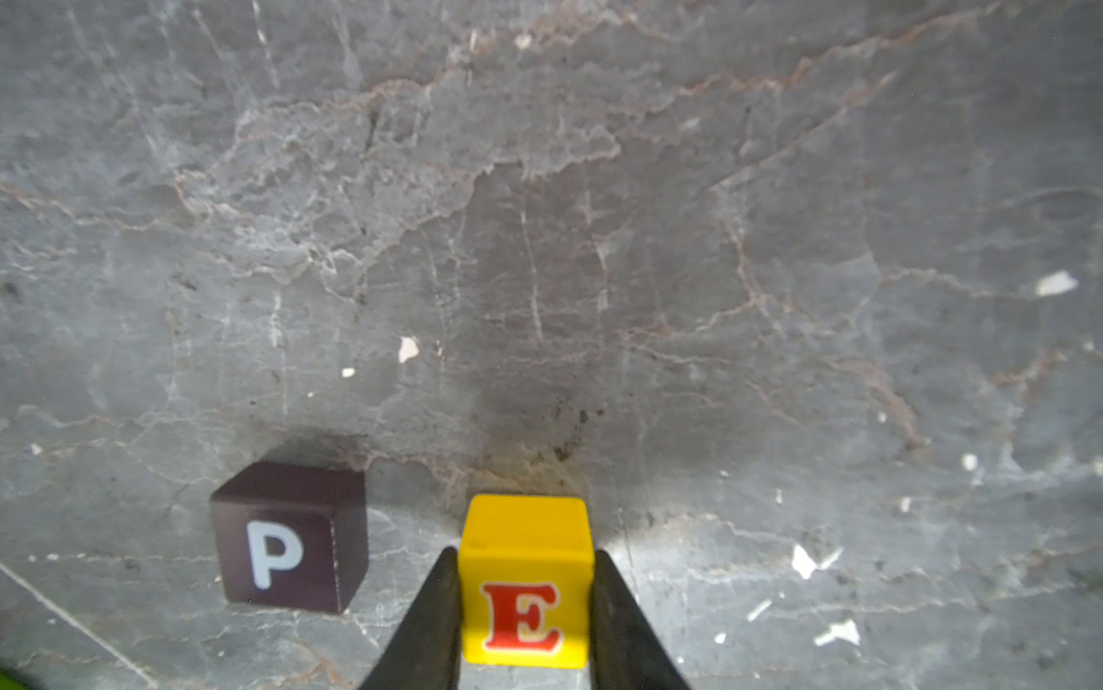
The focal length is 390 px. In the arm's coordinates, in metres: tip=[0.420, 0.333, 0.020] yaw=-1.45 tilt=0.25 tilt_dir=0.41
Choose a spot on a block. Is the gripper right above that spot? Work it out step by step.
Block: pixel (289, 513)
Going straight down, the gripper lands at: (533, 565)
Error right in the image ≈ -0.056 m
Error up in the image ≈ 0.016 m
Image right, in the arm's axes = (cos(yaw), sin(yaw)) = (cos(-1.45), sin(-1.45)) = (0.121, -0.993)
Image up, in the arm's axes = (-sin(yaw), cos(yaw)) = (0.993, 0.121)
Move = error right × image right + error up × image up = -0.056 × (0.121, -0.993) + 0.016 × (0.993, 0.121) = (0.009, 0.058) m
New position = tip + move = (0.420, 0.333) + (0.009, 0.058) = (0.429, 0.391) m
Distance to move = √(0.009² + 0.058²) = 0.059 m
Lined up (within 0.02 m)? 0.059 ≥ 0.02, so no
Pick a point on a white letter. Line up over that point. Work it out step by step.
White letter: pixel (258, 528)
Going straight down, the gripper lands at: (533, 565)
Error right in the image ≈ -0.063 m
Error up in the image ≈ 0.012 m
Image right, in the arm's axes = (cos(yaw), sin(yaw)) = (cos(-1.45), sin(-1.45)) = (0.121, -0.993)
Image up, in the arm's axes = (-sin(yaw), cos(yaw)) = (0.993, 0.121)
Move = error right × image right + error up × image up = -0.063 × (0.121, -0.993) + 0.012 × (0.993, 0.121) = (0.004, 0.064) m
New position = tip + move = (0.420, 0.333) + (0.004, 0.064) = (0.424, 0.397) m
Distance to move = √(0.004² + 0.064²) = 0.064 m
Lined up before the move (within 0.02 m)? 0.064 ≥ 0.02, so no
